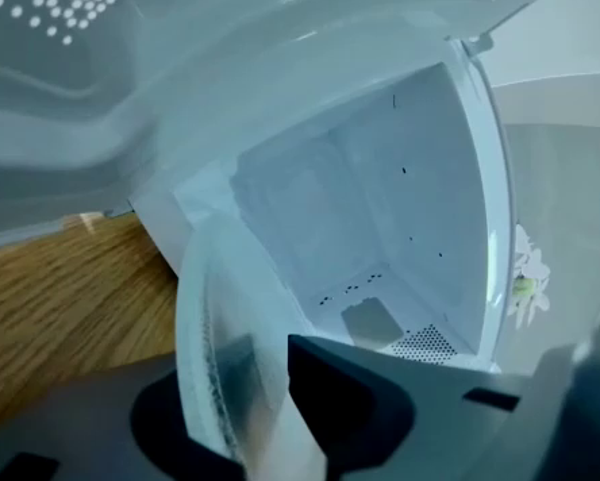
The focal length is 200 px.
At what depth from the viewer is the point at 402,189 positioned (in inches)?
9.71

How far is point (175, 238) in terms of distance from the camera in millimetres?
97

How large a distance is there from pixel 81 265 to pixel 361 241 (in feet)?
1.250

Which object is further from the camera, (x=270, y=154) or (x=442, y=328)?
(x=270, y=154)

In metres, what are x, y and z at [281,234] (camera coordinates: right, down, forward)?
(-0.032, -0.011, 0.360)

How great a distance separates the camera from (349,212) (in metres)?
0.357

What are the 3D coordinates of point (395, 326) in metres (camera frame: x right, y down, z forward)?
(0.136, 0.119, 0.270)

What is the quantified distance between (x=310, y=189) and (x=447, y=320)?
0.900 ft

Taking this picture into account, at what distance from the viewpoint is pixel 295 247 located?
37.2 centimetres

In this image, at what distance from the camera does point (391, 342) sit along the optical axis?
25.1 cm

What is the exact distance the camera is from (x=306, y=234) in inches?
14.35

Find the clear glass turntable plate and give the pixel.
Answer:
(215, 335)

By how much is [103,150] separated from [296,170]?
301 millimetres

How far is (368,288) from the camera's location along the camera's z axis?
0.367m

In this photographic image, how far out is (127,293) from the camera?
0.083 metres

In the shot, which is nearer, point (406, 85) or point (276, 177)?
point (406, 85)

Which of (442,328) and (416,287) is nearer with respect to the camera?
(442,328)

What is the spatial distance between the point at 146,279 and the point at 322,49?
5.62 inches
